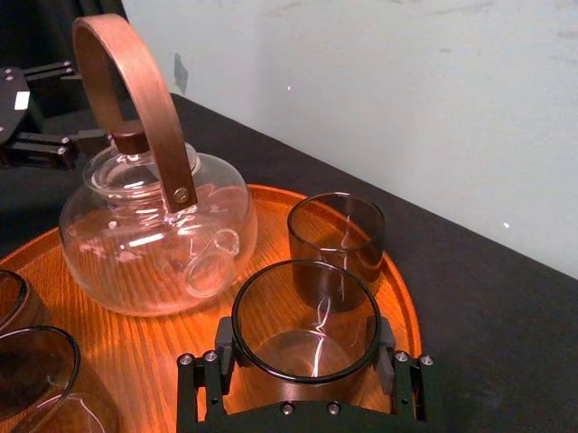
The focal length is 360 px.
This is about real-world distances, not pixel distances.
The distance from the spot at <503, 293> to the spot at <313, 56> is 32 cm.
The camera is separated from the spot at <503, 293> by 27 cm.
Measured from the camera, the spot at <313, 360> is 19 cm away.
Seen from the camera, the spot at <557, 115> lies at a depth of 26 cm.
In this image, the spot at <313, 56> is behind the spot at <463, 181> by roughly 8 cm.
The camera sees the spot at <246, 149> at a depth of 52 cm.
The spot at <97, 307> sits 27 cm from the camera.
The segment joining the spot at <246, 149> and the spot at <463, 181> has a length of 30 cm.
